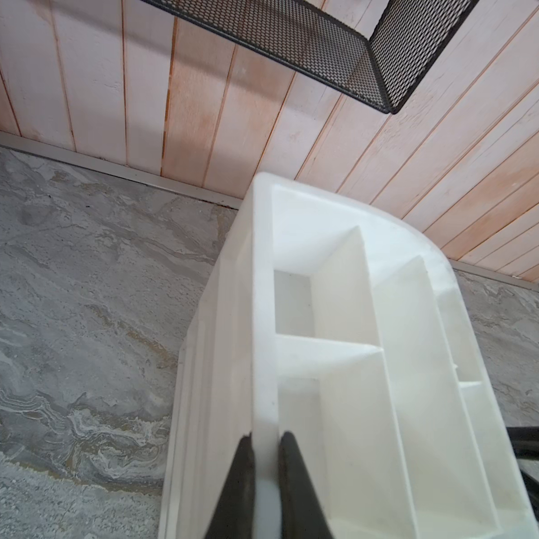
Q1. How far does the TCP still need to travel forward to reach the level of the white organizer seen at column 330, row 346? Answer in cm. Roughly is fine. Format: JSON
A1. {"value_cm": 6}

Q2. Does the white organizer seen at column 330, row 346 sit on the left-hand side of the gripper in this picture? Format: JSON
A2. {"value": false}

